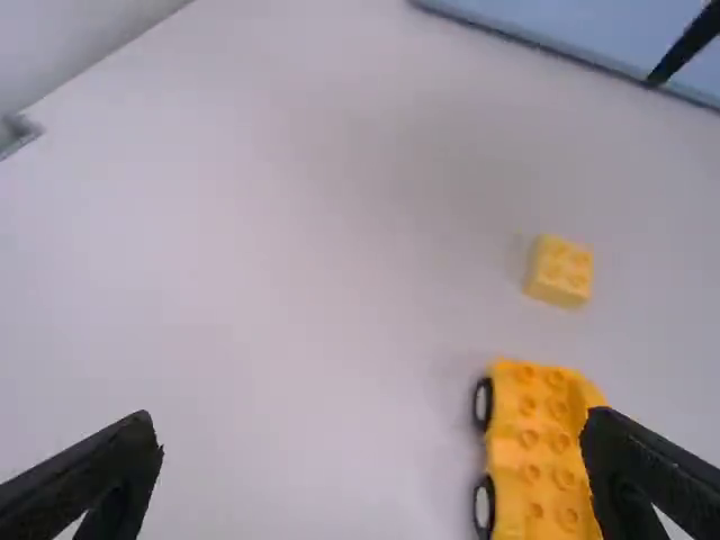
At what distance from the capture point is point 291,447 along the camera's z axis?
8.65 inches

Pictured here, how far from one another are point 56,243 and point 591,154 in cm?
39.2

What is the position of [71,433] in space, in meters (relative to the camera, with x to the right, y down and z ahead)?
(-0.147, 0.079, 0.215)

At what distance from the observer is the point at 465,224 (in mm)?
305

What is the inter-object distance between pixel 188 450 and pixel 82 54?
35.1 centimetres

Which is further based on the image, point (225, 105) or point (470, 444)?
point (225, 105)

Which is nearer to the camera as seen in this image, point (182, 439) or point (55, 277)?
point (182, 439)

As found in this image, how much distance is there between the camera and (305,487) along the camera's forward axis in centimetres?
21.0

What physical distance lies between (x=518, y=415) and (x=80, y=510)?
190 mm

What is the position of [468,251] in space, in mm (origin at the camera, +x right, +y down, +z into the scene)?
(66, -15, 293)

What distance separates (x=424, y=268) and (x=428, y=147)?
112mm

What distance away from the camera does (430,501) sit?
212 millimetres

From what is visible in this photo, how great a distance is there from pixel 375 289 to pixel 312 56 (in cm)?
24.6

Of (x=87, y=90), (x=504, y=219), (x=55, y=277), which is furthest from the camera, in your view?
(x=87, y=90)

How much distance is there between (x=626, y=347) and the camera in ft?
0.867

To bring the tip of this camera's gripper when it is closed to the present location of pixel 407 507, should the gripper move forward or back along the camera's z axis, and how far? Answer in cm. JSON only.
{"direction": "forward", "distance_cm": 11.5}

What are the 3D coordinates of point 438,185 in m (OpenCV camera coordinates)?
(0.050, -0.065, 0.322)

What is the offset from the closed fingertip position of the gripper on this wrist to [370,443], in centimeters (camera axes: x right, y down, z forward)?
(0.0, 5.2, 12.9)

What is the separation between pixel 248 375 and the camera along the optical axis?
237 millimetres

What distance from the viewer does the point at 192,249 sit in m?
0.276

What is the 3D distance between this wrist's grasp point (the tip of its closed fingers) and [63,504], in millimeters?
55

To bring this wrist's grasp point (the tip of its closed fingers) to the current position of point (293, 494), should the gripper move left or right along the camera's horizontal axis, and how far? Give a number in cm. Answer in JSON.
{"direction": "left", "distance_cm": 3.7}

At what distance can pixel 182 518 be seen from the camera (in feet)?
0.655

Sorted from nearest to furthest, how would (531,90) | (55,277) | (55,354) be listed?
(55,354)
(55,277)
(531,90)

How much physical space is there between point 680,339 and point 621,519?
23.9cm

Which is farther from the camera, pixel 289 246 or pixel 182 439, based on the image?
pixel 289 246

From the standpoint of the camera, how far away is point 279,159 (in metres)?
0.324
